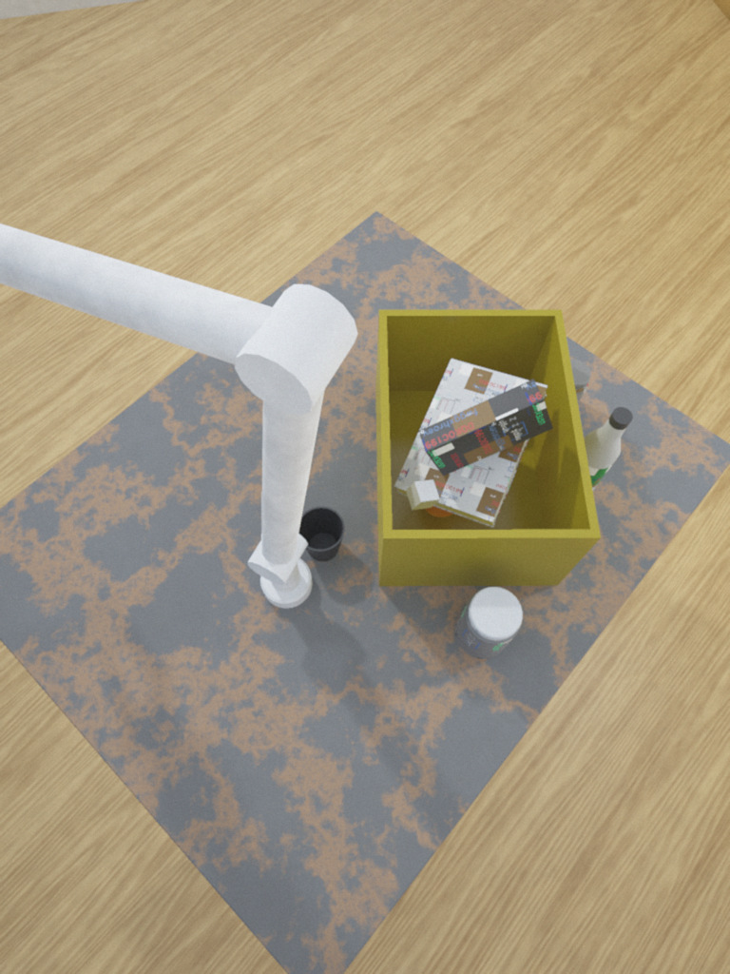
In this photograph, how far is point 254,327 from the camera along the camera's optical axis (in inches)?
18.25

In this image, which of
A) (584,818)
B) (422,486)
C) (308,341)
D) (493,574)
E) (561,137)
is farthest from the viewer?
(561,137)

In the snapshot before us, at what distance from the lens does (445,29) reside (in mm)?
3321

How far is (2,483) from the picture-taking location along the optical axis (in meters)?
2.209

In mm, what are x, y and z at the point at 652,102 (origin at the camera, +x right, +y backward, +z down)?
(1339, -3089, -1790)

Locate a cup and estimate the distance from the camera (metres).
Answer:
(322,532), 1.144 metres

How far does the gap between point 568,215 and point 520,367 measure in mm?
1893

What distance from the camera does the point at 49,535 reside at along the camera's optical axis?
1.144m

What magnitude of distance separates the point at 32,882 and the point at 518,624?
1560 mm

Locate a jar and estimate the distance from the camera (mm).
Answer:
(489, 622), 949 mm

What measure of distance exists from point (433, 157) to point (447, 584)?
2427 mm

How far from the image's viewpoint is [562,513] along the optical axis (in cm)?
104.7

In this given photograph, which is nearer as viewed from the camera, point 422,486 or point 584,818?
point 422,486

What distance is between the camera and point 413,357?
1180mm

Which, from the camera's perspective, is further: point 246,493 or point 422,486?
point 246,493

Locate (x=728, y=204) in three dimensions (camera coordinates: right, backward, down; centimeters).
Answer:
(153.7, -280.5, -119.5)

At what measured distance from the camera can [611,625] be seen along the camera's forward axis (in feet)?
6.628

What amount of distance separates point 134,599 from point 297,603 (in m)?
0.271

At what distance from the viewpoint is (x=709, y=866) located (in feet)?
5.726
